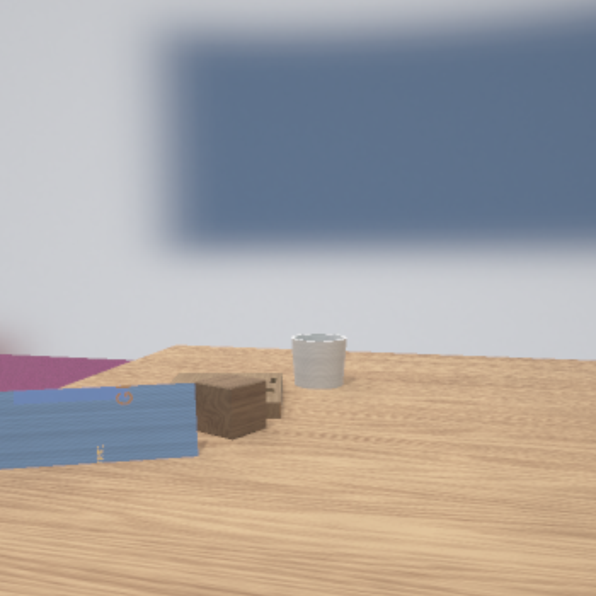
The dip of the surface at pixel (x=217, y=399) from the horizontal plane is 90°.
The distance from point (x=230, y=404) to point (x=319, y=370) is 0.180 metres.
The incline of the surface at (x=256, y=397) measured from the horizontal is 90°.
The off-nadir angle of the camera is 85°.
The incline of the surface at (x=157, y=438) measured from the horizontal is 66°.
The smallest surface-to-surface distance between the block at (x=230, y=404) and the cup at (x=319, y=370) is 0.130 metres.
